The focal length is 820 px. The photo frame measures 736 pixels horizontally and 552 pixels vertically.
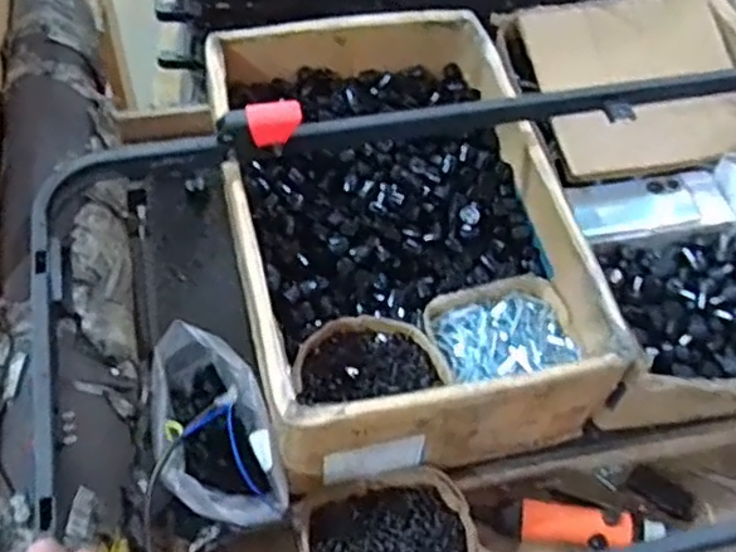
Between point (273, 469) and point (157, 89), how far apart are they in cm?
143.0

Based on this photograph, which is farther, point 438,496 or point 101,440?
point 438,496

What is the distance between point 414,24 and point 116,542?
2.386ft

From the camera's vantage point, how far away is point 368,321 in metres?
0.90

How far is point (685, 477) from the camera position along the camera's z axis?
37.15 inches

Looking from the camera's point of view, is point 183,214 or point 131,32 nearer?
point 183,214

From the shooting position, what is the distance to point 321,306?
2.956ft

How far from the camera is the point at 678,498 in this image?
36.25 inches

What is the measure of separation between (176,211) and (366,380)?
0.37 meters

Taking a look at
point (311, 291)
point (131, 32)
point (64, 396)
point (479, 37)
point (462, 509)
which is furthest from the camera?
point (131, 32)

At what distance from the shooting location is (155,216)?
3.473 feet

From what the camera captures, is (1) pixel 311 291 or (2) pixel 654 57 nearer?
(1) pixel 311 291

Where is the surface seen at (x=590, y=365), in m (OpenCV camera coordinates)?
(0.211, 0.085, 0.776)

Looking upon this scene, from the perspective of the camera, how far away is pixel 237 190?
84.6 centimetres

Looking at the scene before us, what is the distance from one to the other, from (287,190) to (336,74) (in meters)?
0.19

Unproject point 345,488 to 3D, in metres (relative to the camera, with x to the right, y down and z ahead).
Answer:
(-0.023, 0.218, 0.835)

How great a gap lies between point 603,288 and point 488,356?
15.0 cm

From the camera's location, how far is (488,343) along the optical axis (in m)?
0.90

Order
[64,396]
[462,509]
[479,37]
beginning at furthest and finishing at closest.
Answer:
[479,37]
[462,509]
[64,396]

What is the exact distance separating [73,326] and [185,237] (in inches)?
12.47

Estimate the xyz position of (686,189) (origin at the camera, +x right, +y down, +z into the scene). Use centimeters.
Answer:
(40.7, -11.1, 104.5)

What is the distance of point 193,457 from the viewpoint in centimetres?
85.7

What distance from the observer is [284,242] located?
937 mm
